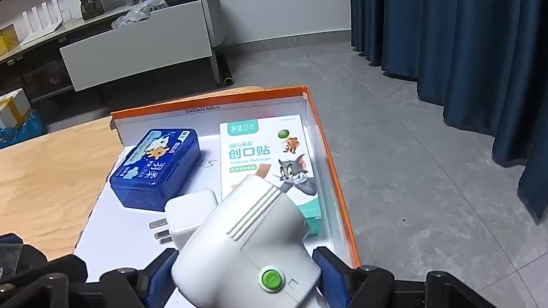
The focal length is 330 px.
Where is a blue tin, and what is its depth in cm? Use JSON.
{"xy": [153, 174], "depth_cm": 27.3}
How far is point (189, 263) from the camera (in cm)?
11.2
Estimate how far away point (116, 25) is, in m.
1.107
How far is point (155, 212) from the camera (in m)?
0.284
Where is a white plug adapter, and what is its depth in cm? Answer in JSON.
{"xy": [185, 212], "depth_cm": 23.8}
